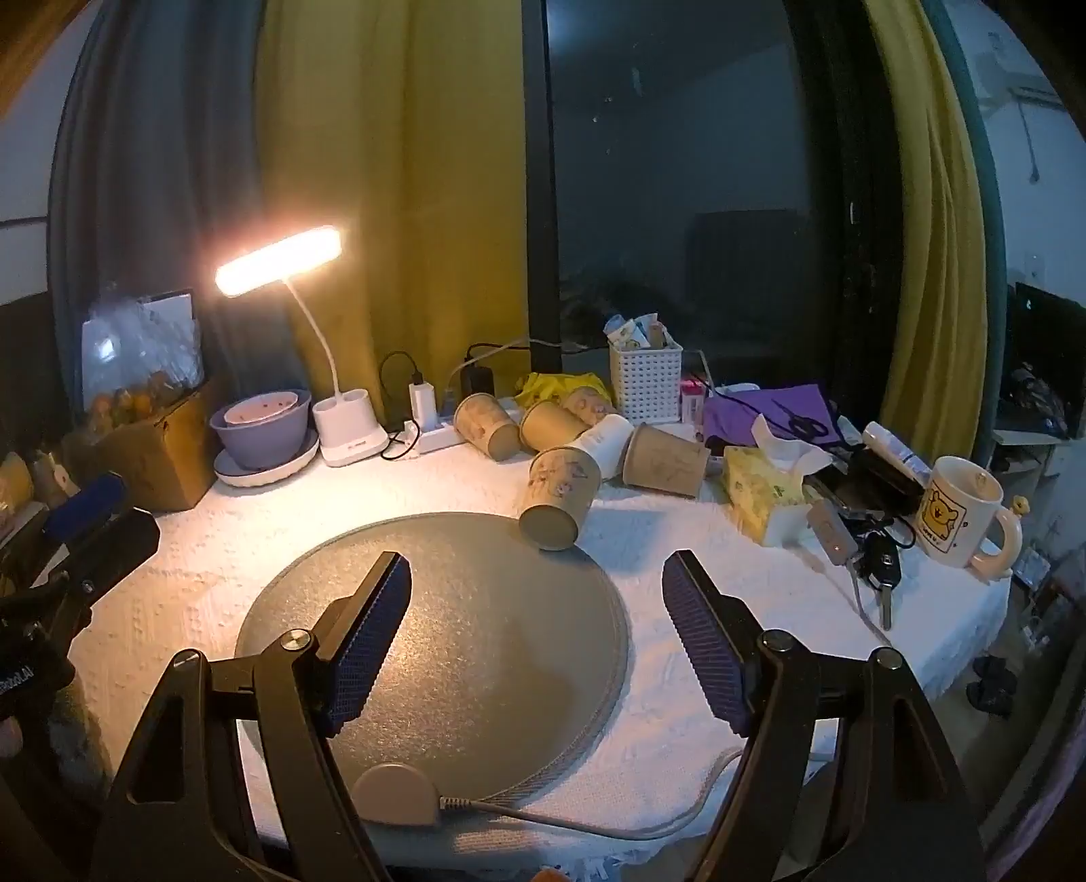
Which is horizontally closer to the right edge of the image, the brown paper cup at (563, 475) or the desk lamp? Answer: the brown paper cup
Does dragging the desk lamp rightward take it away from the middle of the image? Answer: no
